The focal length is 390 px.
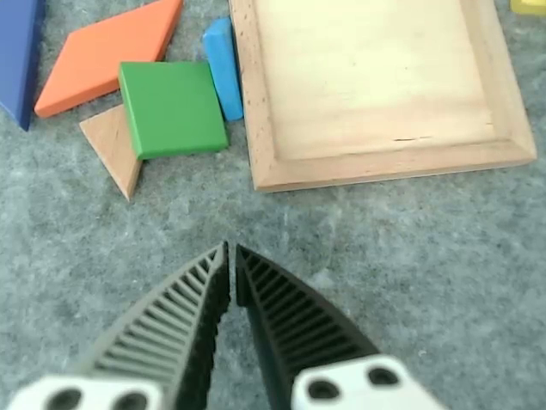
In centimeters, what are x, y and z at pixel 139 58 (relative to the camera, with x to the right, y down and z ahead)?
(-5.5, -6.1, 16.1)

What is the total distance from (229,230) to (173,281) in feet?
0.161

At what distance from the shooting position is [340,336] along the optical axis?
0.091 meters

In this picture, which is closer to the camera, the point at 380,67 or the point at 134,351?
the point at 134,351

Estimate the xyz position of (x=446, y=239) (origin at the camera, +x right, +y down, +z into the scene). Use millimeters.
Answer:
(71, 14, 162)

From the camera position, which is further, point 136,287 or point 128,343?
point 136,287

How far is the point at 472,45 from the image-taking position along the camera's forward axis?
178 mm

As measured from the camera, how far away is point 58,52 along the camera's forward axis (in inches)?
6.35

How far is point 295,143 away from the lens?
0.162 m

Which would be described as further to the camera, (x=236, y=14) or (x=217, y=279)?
(x=236, y=14)

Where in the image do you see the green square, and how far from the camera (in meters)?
[171,109], 0.151 meters

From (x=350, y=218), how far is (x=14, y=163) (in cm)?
13.6

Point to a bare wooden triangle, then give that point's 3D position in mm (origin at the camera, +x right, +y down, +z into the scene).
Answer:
(114, 149), at (-62, -22, 153)

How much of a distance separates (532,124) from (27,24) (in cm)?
21.9

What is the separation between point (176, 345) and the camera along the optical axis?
87 millimetres

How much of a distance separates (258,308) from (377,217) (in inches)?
3.08

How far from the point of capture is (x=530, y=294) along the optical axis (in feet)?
0.535

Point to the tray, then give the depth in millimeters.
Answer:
[260, 127], 156 millimeters

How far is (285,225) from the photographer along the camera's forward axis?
15.7 cm

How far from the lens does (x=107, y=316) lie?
0.480 feet
